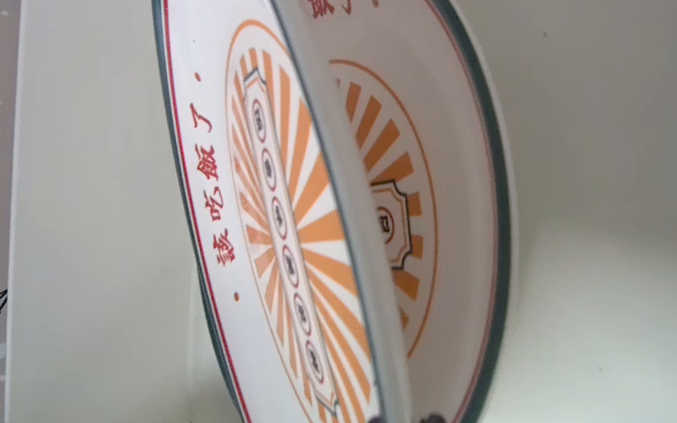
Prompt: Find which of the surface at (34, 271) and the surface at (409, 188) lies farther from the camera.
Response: surface at (34, 271)

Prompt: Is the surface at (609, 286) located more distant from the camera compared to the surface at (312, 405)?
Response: No.

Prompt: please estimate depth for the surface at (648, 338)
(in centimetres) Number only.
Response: 11.1

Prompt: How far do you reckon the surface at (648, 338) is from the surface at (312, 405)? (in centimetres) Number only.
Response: 10.0

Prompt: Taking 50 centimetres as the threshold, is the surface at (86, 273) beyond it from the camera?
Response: No.

